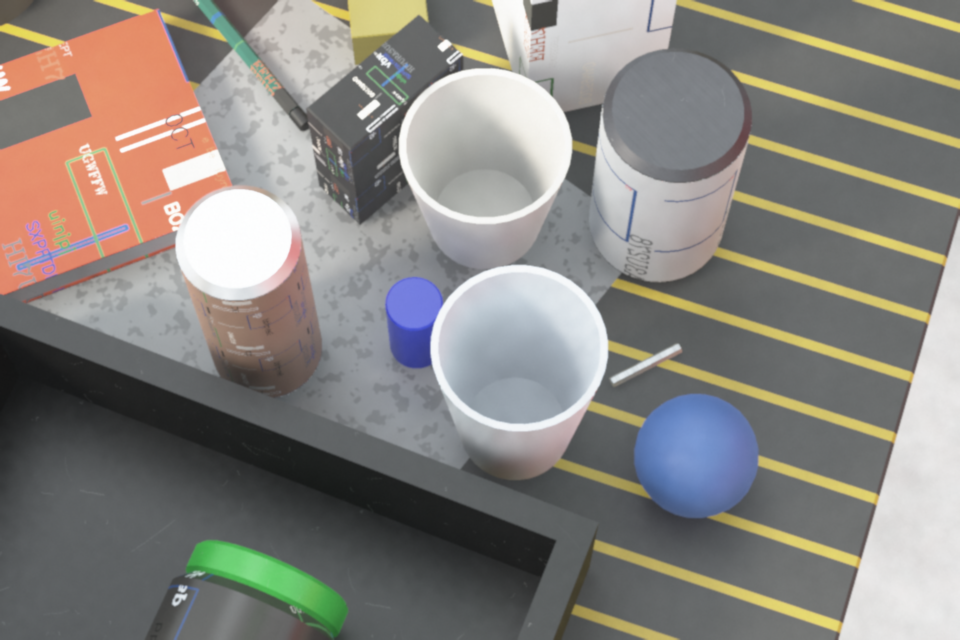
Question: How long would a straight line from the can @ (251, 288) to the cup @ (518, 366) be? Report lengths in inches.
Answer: About 6.4 inches, straight-line.

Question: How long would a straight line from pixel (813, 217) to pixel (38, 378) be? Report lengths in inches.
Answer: About 15.2 inches, straight-line.

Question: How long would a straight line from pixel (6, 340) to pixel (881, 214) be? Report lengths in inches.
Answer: About 16.8 inches, straight-line.

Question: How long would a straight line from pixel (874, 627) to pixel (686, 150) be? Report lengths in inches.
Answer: About 39.0 inches, straight-line.

